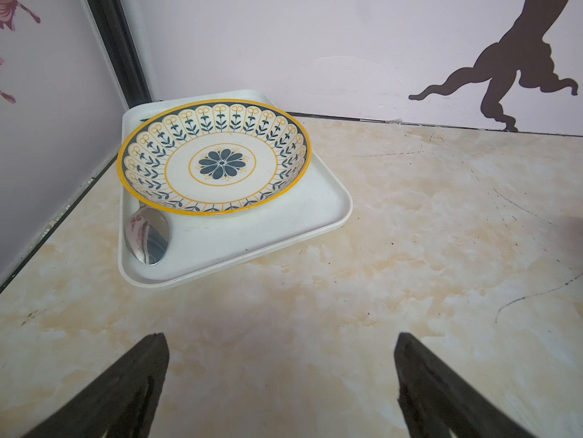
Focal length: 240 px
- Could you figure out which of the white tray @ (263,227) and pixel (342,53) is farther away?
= pixel (342,53)
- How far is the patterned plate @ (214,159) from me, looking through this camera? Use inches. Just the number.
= 11.1
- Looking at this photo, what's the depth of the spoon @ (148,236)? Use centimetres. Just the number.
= 21.0
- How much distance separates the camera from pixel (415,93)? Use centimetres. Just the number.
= 40.7
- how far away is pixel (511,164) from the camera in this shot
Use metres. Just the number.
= 0.343
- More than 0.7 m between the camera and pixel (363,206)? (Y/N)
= N
